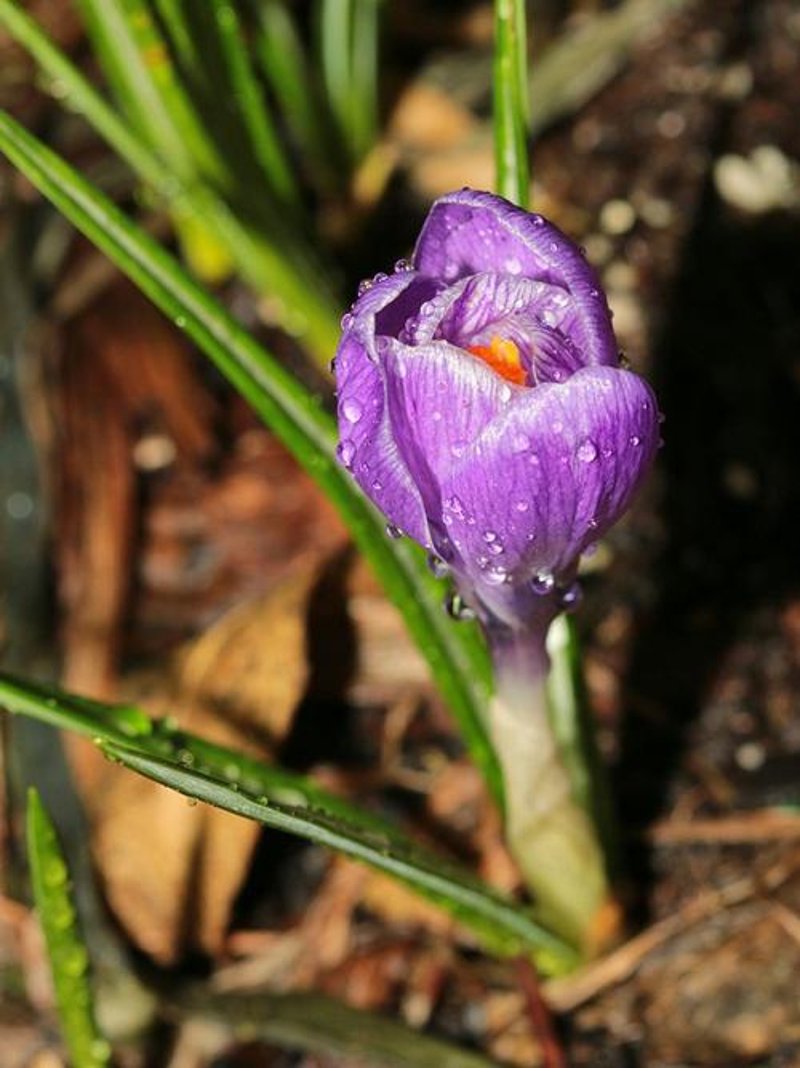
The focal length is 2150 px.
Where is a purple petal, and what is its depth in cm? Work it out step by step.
Pixel: (551, 474)
Edges: (464, 569), (644, 381)
Span in the image = sqrt((644 - 464)^2 + (569 - 381)^2) = 260 px
Actual span: about 2.6 cm
Depth = focal length * actual span / span in the image = 2150 * 2.6 / 260 = 21.5 cm
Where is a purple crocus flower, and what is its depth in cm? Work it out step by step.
Pixel: (503, 471)
Edges: (464, 189), (567, 932)
Span in the image = sqrt((567 - 464)^2 + (932 - 189)^2) = 750 px
Actual span: about 7.7 cm
Depth = focal length * actual span / span in the image = 2150 * 7.7 / 750 = 22.1 cm
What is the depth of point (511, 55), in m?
0.270
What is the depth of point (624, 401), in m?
0.212
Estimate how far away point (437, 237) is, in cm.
23.2
